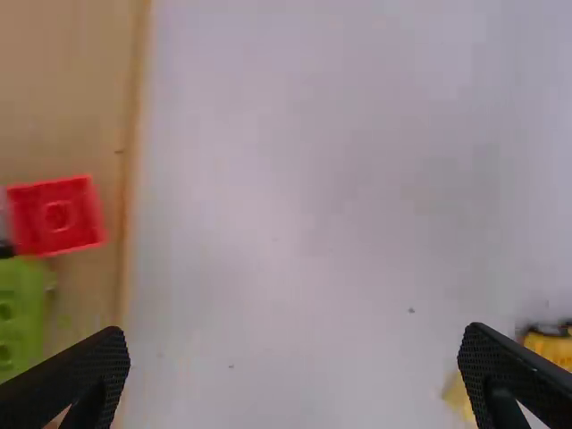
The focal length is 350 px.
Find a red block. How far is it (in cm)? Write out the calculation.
Pixel: (56, 216)
Edges: (50, 180), (61, 252)
Size in the image = √((61 - 50)² + (252 - 180)²) = 73 px
Physical size ≈ 3.1 cm
Depth = focal length · physical size / size in the image = 350 · 3.1 / 73 = 14.9 cm
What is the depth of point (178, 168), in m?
0.191
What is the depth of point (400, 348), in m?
0.243
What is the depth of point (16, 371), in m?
0.138
